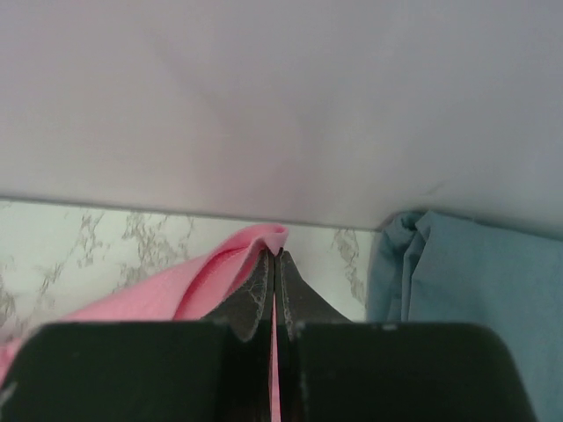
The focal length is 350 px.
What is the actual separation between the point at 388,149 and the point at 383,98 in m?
0.040

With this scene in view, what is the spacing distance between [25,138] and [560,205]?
33.7cm

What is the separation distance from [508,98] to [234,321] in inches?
5.65

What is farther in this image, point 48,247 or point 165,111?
point 48,247

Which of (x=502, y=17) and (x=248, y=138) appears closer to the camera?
(x=502, y=17)

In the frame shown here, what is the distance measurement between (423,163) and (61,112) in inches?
7.67

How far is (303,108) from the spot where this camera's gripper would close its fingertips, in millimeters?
70

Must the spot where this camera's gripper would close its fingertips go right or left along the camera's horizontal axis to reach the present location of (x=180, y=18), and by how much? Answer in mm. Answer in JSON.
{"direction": "left", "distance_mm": 33}

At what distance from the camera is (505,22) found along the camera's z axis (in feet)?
0.366

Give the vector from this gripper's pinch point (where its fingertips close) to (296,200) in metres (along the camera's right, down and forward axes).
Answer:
(0.014, -0.029, 0.097)

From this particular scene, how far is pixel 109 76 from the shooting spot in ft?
0.484

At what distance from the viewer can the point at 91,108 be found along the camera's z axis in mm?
170

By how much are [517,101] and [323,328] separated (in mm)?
156

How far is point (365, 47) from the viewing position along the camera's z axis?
0.125 m

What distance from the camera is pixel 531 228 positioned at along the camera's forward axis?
24.1 centimetres

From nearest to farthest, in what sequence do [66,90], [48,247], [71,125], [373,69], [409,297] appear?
[373,69] → [66,90] → [71,125] → [409,297] → [48,247]

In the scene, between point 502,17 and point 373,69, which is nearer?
point 502,17

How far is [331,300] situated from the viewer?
0.262 m

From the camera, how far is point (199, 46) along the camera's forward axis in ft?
0.426

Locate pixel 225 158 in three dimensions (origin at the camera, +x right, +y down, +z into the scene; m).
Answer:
(-0.032, -0.031, 0.204)

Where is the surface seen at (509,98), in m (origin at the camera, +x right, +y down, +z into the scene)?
(0.096, -0.047, 0.142)

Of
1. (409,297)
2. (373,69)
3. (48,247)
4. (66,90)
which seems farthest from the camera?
(48,247)

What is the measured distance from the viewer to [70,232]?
27.3 centimetres

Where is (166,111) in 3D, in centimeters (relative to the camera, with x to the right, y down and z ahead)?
(-5.5, -4.9, 16.7)

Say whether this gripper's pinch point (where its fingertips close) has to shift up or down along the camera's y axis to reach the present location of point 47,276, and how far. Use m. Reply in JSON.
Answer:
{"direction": "down", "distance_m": 0.029}

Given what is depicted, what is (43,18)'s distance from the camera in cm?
12.4

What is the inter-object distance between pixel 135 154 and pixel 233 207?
8.4 centimetres
